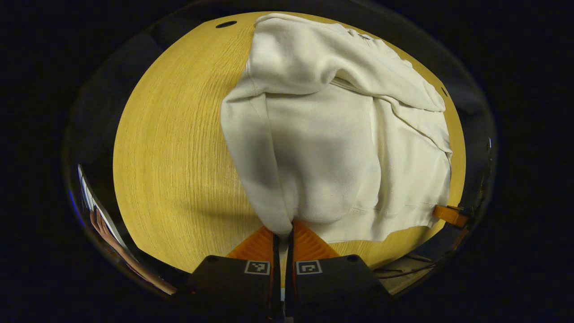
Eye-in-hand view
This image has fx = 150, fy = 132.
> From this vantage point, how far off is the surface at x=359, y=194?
The depth is 16.6cm.
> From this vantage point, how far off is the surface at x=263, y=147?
The depth is 14.5cm.
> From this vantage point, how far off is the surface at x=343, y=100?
The depth is 15.6cm.
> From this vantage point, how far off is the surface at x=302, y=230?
The depth is 13.5cm.
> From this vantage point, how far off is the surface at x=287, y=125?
The depth is 15.3cm.
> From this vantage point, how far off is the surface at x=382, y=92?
The depth is 14.1cm.
